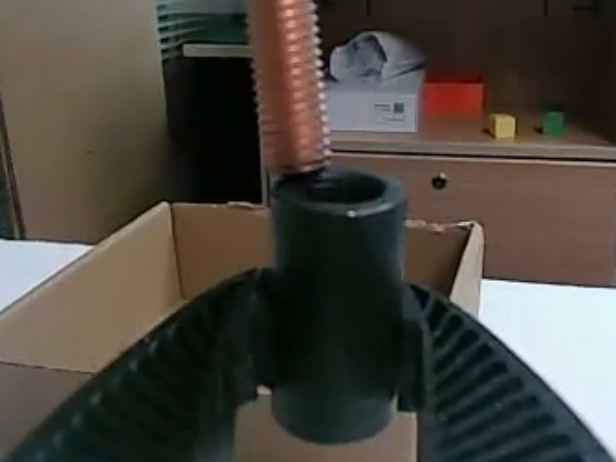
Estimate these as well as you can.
(1) Which of the spot at (483, 43) and the spot at (26, 288) is at the front, depth-wise? Return JSON.
Solution: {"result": "spot at (26, 288)"}
(2) Determine the distance from the spot at (142, 134) to the spot at (483, 43). Give it in centimeters. Roughly is fine. Return JSON.
Solution: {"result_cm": 76}
(3) How far away does the spot at (461, 208) sit from the point where this was shot? Give it in centimeters. Roughly is fine. Return JSON.
Solution: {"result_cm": 151}
(4) How far is the spot at (345, 145) away from the spot at (59, 114)? Give it in centimeters. Roughly is fine. Return JSON.
Solution: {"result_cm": 51}
(5) which one is more distant the spot at (598, 321) or the spot at (142, 134)
Return JSON.
Solution: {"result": "spot at (142, 134)"}
(6) Depth estimate for the spot at (345, 145), please. Give it in centimeters. Roughly is fine. Return JSON.
Solution: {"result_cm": 154}
(7) Camera distance of the spot at (59, 114)? Give it in centimeters. Roughly is fine. Return JSON.
Solution: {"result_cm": 143}
